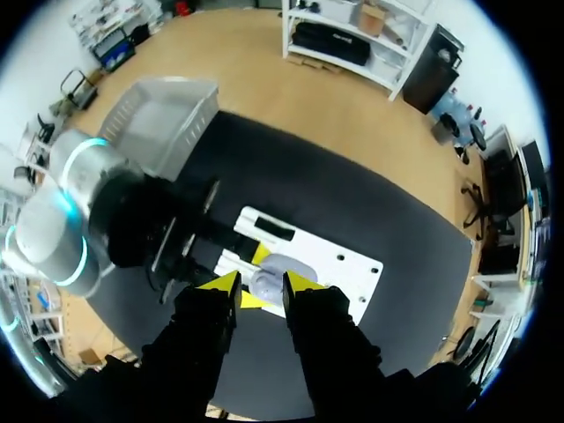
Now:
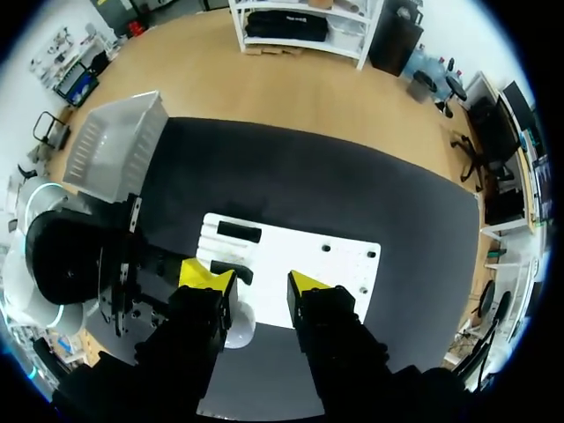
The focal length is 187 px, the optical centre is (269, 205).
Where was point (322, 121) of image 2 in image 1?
[346, 142]
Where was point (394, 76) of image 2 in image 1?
[422, 113]
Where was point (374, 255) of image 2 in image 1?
[376, 271]
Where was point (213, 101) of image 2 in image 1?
[247, 100]
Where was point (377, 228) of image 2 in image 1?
[384, 250]
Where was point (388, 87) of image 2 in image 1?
[414, 123]
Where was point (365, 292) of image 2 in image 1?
[363, 301]
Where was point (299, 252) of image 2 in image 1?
[318, 256]
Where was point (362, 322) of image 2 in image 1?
[356, 324]
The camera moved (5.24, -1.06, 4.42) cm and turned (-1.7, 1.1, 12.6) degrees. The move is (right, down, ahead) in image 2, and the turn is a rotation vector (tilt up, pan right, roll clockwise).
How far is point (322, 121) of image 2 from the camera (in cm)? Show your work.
Same point in image 1: (346, 142)
Lens distortion: too large to triangulate
Depth ≈ 115.3 cm
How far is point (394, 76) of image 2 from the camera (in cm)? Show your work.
Same point in image 1: (422, 113)
Lens distortion: too large to triangulate
Depth ≈ 122.4 cm
